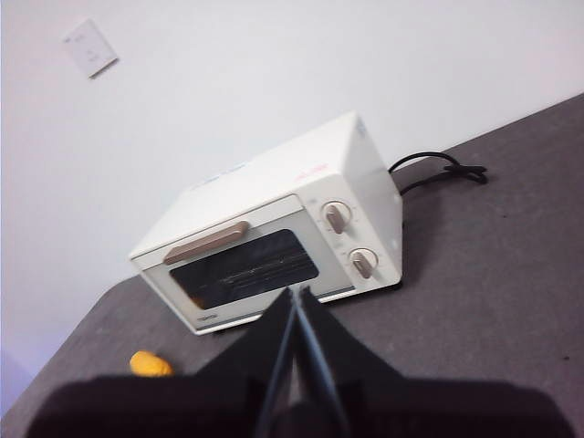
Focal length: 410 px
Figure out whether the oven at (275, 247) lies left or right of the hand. Relative to my fingers, the oven at (275, 247) is on my left.
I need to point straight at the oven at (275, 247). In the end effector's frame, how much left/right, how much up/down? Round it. In the tool frame, pointing the fingers straight at the oven at (275, 247) calls for a shift of 3 cm to the left and 17 cm down.
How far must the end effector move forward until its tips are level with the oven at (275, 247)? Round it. Along the gripper's pointing direction, the oven at (275, 247) lies ahead of the fingertips by 39 cm.
